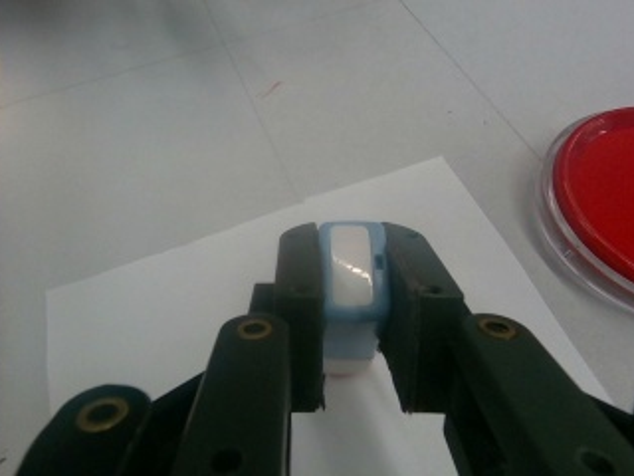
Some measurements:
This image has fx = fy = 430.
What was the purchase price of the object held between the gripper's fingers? The price cannot be determined from the photo.
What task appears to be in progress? Possibly stamping a sheet of paper.
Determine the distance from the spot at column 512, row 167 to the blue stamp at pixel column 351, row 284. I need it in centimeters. 10.7 centimeters
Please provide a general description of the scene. A dark gripper holds a small light blue and white object over a sheet of white paper. The paper lies on a pale surface marked with thin lines. A round red item with a clear rim is partly visible at the right edge.
